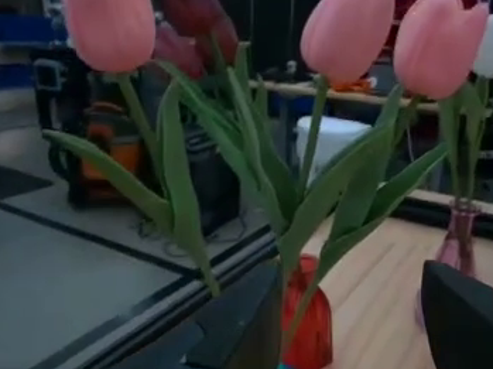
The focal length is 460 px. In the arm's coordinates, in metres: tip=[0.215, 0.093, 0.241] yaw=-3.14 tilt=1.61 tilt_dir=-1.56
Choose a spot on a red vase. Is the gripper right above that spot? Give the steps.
Red vase: pixel (308, 355)
Where the gripper would land: below the image
Error right in the image ≈ -0.005 m
Error up in the image ≈ 0.266 m
Image right, in the arm's axes = (cos(yaw), sin(yaw)) = (cos(-3.14), sin(-3.14)) = (-1.000, -0.002)
Image up, in the arm's axes = (-sin(yaw), cos(yaw)) = (0.002, -1.000)
Move = error right × image right + error up × image up = -0.005 × (-1.000, -0.002) + 0.266 × (0.002, -1.000) = (0.006, -0.266) m
New position = tip + move = (0.215, 0.093) + (0.006, -0.266) = (0.221, -0.173) m
Length of the move = √(0.006² + (-0.266)²) = 0.266 m
Lined up (within 0.02 m)? 0.266 ≥ 0.02, so no
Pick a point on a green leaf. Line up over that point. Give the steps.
Green leaf: pixel (139, 194)
Where the gripper would land: below the image
Error right in the image ≈ -0.087 m
Error up in the image ≈ 0.091 m
Image right, in the arm's axes = (cos(yaw), sin(yaw)) = (cos(-3.14), sin(-3.14)) = (-1.000, -0.002)
Image up, in the arm's axes = (-sin(yaw), cos(yaw)) = (0.002, -1.000)
Move = error right × image right + error up × image up = -0.087 × (-1.000, -0.002) + 0.091 × (0.002, -1.000) = (0.087, -0.091) m
New position = tip + move = (0.215, 0.093) + (0.087, -0.091) = (0.302, 0.002) m
Length of the move = √(0.087² + (-0.091)²) = 0.126 m
Lined up already (within 0.02 m)? 0.126 ≥ 0.02, so no
